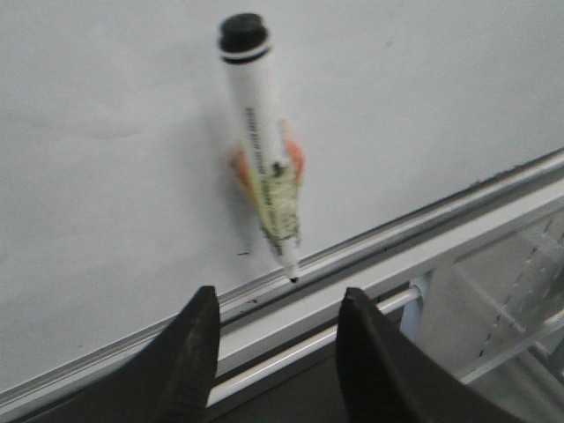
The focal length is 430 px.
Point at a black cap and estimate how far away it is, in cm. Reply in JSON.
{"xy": [243, 31], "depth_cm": 13.2}
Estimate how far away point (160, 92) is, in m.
0.155
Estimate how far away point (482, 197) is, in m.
0.303
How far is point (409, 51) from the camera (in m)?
0.192
